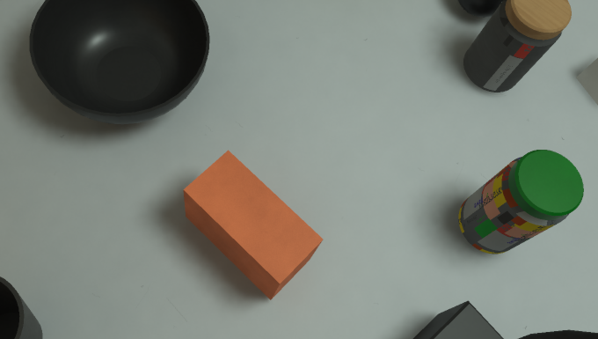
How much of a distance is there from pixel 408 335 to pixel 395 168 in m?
0.16

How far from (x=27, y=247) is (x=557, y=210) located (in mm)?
446

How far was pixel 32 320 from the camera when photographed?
17.37 inches

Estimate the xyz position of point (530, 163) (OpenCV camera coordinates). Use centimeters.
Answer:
(18.6, -0.5, 49.0)

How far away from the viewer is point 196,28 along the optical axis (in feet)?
1.90

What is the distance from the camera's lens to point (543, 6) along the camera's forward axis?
0.56 meters

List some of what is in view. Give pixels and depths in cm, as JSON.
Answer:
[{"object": "block", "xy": [250, 224], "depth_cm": 48.3}, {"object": "jar", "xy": [517, 36], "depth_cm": 56.8}]

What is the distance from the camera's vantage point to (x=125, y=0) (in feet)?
1.95

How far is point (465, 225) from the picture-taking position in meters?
0.57

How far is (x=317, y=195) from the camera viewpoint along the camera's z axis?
578mm

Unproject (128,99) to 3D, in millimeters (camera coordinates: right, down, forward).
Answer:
(-168, -70, 583)

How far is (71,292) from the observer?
0.51 m

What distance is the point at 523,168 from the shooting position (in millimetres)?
487

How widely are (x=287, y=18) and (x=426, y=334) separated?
357 mm

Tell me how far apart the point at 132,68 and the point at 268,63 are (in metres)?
0.14
